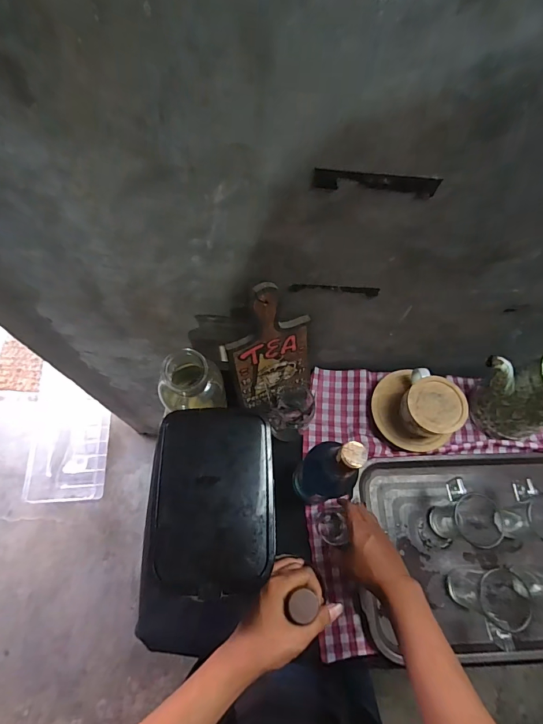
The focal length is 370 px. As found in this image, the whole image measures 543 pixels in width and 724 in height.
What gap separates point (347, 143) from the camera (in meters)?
0.321

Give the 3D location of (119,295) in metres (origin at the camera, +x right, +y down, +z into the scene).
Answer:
(-0.227, -0.100, 0.560)

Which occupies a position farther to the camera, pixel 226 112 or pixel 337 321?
pixel 337 321

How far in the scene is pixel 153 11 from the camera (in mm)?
244

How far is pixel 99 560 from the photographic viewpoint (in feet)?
4.277

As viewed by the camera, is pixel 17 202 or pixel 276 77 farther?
pixel 17 202

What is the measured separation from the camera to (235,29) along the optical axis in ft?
0.820

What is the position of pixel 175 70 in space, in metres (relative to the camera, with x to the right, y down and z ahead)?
(-0.071, -0.216, 0.278)

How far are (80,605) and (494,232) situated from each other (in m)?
1.532

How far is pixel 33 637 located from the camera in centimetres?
114.8

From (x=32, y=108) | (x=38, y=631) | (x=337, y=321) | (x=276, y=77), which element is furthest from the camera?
(x=38, y=631)

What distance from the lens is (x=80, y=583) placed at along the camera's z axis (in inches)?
49.67

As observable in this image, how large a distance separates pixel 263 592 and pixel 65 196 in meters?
0.477

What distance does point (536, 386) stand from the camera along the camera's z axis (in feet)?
1.924

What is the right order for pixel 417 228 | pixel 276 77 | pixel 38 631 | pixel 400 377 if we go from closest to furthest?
pixel 276 77
pixel 417 228
pixel 400 377
pixel 38 631

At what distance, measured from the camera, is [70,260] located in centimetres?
48.5

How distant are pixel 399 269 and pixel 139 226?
1.068 feet

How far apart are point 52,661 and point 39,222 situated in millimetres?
1307

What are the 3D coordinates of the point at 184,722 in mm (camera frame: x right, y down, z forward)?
(-80, 332, 345)

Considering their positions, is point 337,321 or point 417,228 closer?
point 417,228

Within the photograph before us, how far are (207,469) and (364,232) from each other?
1.074ft

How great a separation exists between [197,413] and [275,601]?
0.226 m

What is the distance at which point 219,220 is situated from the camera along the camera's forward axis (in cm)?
41.3
